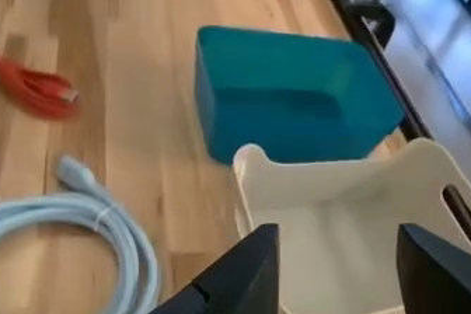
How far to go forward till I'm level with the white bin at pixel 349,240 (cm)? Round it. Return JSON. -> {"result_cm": 25}
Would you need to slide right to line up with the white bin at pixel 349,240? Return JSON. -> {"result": true}
